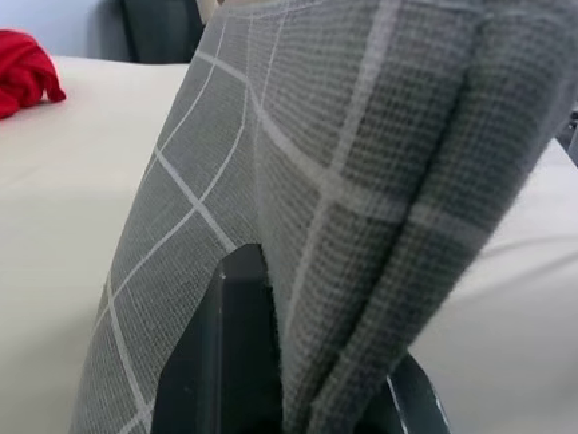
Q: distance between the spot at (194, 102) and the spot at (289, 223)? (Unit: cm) roughly 9.5 cm
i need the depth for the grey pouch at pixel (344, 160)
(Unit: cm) roughly 5.8 cm
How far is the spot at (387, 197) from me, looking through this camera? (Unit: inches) roughly 2.2 in
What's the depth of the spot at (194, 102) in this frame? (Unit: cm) roughly 14.9 cm
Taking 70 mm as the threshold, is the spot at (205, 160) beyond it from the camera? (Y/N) Y
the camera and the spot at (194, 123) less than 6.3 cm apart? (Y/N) N
